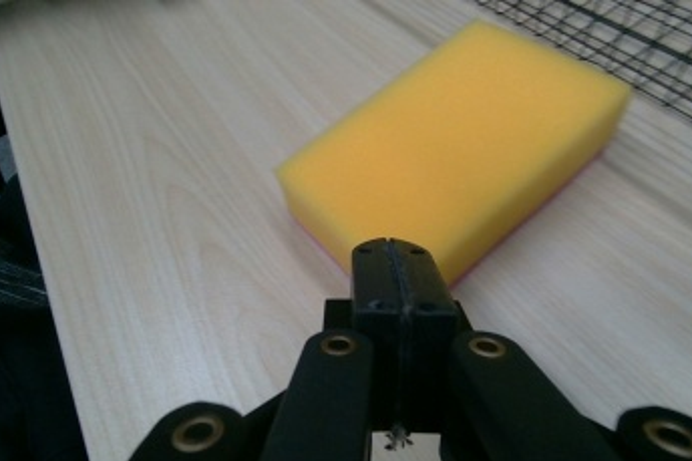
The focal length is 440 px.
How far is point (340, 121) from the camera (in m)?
0.165
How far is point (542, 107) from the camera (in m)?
0.150
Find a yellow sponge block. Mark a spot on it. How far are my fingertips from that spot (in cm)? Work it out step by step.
Where the fingertips would meet: pixel (377, 266), depth ≈ 11.2 cm
Yellow sponge block: pixel (439, 164), depth ≈ 14.7 cm
Ahead = object depth - fingertip depth = 14.7 - 11.2 = 3.5 cm
Right of the fingertips ≈ 2.3 cm
Down from the fingertips ≈ -3.2 cm
Total distance = √(ahead² + right² + down²) = √(3.5² + 2.3² + (-3.2)²) = 5.3 cm
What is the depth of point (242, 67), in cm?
24.4
